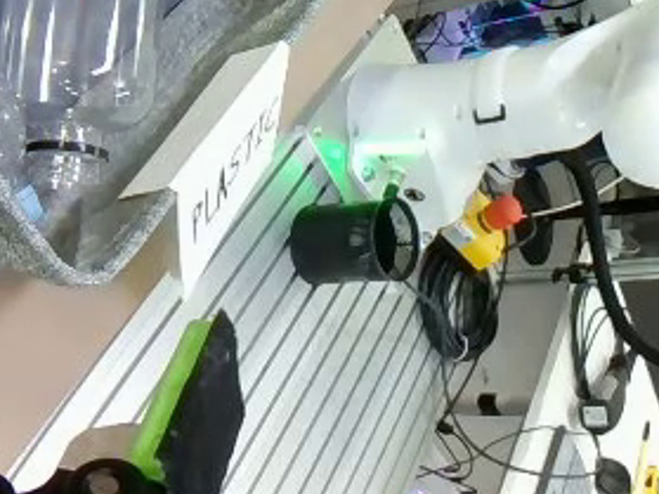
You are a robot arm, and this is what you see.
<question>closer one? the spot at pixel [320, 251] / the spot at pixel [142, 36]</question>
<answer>The spot at pixel [142, 36]</answer>
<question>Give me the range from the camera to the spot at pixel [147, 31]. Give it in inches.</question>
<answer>19.9 inches</answer>
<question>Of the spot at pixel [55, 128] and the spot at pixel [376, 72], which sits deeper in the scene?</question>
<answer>The spot at pixel [376, 72]</answer>
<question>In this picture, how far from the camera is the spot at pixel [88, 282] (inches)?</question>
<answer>15.2 inches</answer>
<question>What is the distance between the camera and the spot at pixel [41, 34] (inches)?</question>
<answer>17.5 inches</answer>
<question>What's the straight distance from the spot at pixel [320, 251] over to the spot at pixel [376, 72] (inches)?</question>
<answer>8.1 inches</answer>
